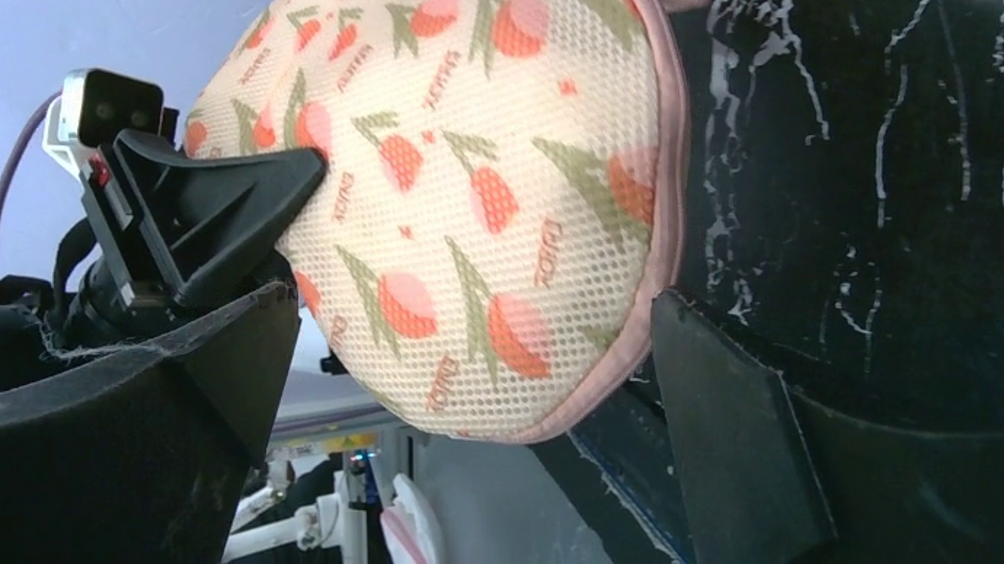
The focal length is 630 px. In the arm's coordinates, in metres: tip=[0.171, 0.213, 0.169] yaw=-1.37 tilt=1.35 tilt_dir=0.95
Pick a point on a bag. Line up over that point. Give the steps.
Bag: pixel (457, 58)
Going straight down, the gripper lands at: (933, 262)
Offset right in the picture ≈ -0.077 m
Offset up in the picture ≈ 0.069 m
Picture right, in the arm's axes = (cos(yaw), sin(yaw)) = (cos(-1.37), sin(-1.37)) = (0.199, -0.980)
Picture up, in the arm's axes = (-sin(yaw), cos(yaw)) = (0.980, 0.199)
Move = offset right × picture right + offset up × picture up = -0.077 × (0.199, -0.980) + 0.069 × (0.980, 0.199) = (0.052, 0.089) m
Target = tip + move = (0.171, 0.213) + (0.052, 0.089) = (0.223, 0.302) m
Length of the move = √(0.052² + 0.089²) = 0.103 m
Lined up to begin with (within 0.02 m)? 0.103 ≥ 0.02, so no
